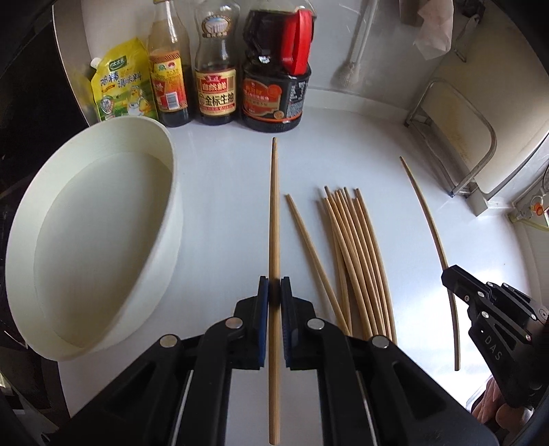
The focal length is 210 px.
<question>Estimate the distance between the camera and the point at (109, 267). Give it in inches.</question>
<answer>approximately 6.5 inches</answer>
<question>What's the depth to the point at (141, 227)? Give it in inches.</question>
<answer>approximately 7.4 inches</answer>
<question>Which of the point at (170, 114) and the point at (399, 370) is the camera farther from?</question>
<answer>the point at (170, 114)</answer>
<question>In this picture, how far from the camera is the point at (256, 238)? Give it in inches.</question>
<answer>approximately 8.8 inches</answer>
